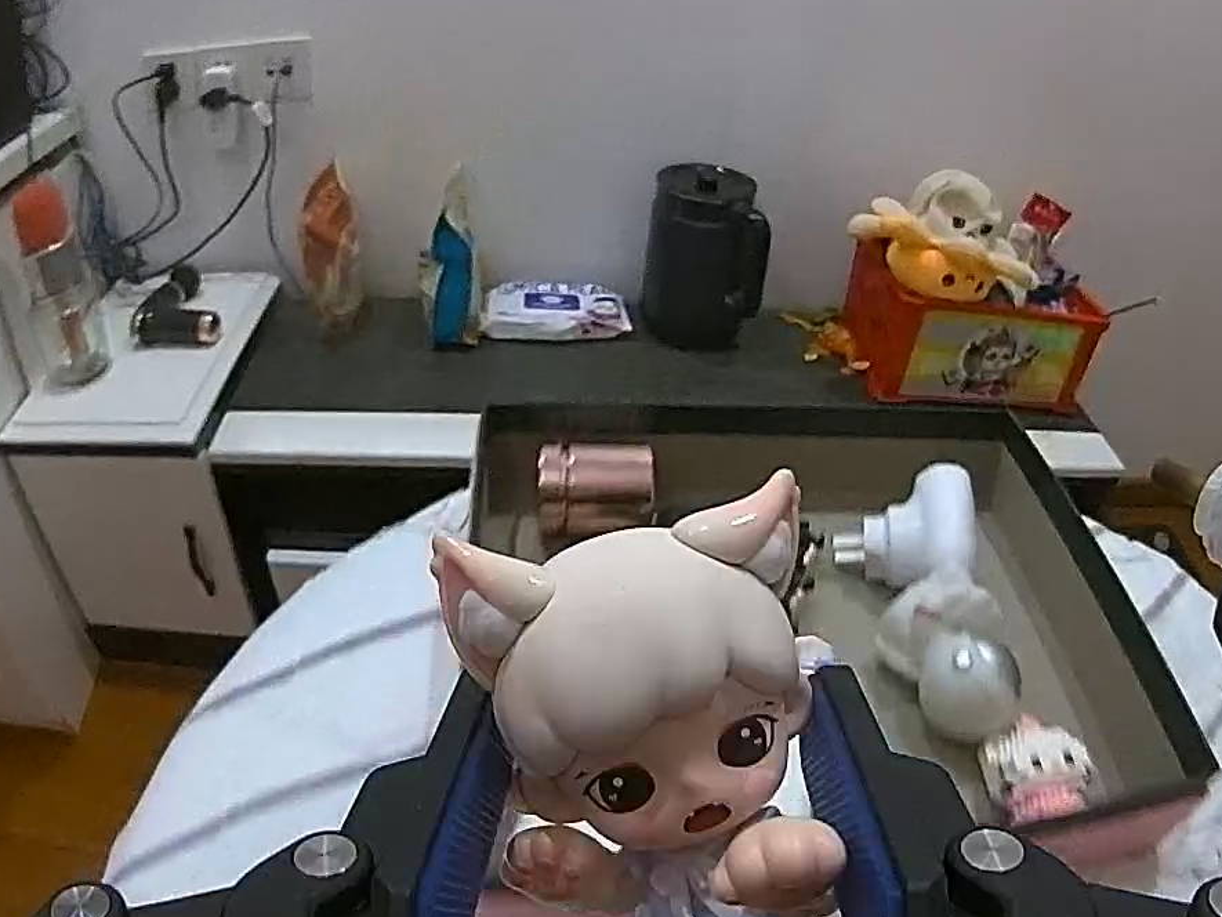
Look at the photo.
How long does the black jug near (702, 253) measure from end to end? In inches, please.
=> 9.8
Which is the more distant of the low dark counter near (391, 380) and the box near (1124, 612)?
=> low dark counter
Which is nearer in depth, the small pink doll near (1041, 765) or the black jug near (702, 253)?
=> small pink doll
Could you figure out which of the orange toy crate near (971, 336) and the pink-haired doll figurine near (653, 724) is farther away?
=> orange toy crate
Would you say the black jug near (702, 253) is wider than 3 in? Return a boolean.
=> true
